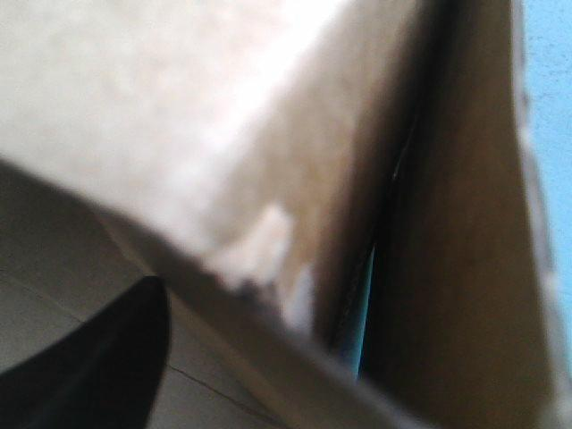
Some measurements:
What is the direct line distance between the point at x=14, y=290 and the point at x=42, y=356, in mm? 171 mm
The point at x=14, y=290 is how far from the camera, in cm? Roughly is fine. Maybe 22 cm.
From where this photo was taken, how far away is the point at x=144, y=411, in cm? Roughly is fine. It's about 10 cm away.
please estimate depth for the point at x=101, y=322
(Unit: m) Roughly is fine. Roughly 0.09 m.
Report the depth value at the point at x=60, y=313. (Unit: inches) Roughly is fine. Roughly 9 in from the viewpoint.
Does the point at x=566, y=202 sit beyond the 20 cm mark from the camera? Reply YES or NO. YES.
